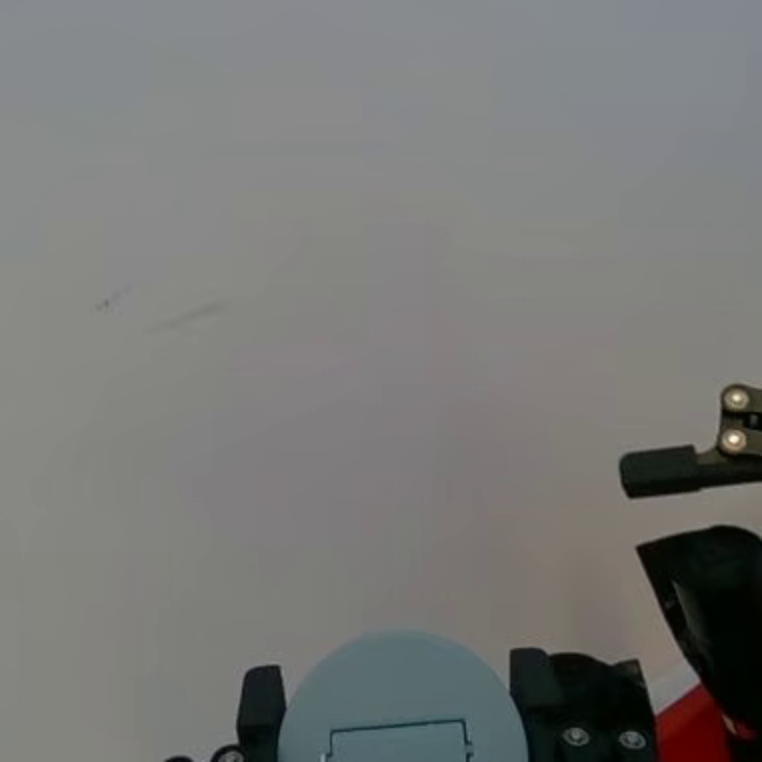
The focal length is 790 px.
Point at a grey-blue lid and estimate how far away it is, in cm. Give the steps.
Pixel: (403, 749)
Opposite edges: (278, 755), (523, 735)
Size in the image = sqrt((523 - 278)^2 + (755 - 735)^2) = 246 px
Actual size ≈ 5.1 cm
Distance = focal length * actual size / size in the image = 790 * 5.1 / 246 = 16.4 cm
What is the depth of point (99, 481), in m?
0.379
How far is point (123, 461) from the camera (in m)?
0.381
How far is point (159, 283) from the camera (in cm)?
37.3
